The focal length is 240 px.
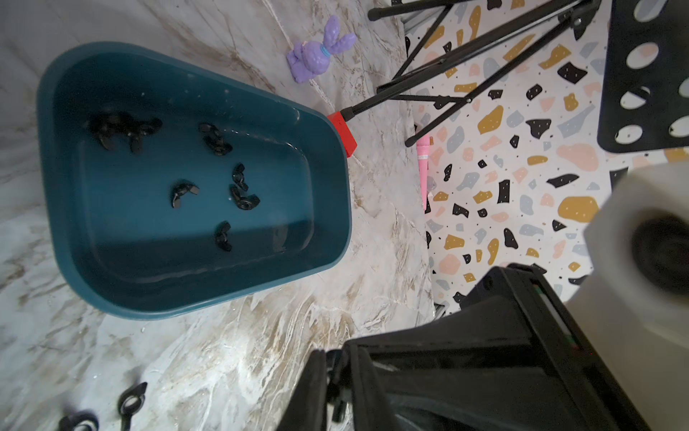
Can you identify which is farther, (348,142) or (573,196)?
(573,196)

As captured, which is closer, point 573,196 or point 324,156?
point 324,156

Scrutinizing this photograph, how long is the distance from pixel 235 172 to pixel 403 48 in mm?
533

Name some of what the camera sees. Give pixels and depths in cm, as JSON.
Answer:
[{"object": "box", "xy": [328, 224], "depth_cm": 31.0}]

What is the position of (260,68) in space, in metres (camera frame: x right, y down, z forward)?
(-0.094, -0.173, 0.286)

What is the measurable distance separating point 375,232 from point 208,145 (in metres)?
0.30

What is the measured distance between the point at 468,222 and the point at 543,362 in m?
0.59

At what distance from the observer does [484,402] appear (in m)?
0.08

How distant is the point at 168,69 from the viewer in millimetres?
162

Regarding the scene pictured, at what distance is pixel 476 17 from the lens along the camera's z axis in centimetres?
54.6

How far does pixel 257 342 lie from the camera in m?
0.27

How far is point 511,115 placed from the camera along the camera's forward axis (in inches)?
20.78

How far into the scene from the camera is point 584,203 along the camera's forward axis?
482 millimetres

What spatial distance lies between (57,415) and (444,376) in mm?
249

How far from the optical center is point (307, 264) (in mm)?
267

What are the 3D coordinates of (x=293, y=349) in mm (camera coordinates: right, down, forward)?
(-59, 148, 305)

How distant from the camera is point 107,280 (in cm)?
17.6

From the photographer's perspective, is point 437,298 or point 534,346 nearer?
point 534,346
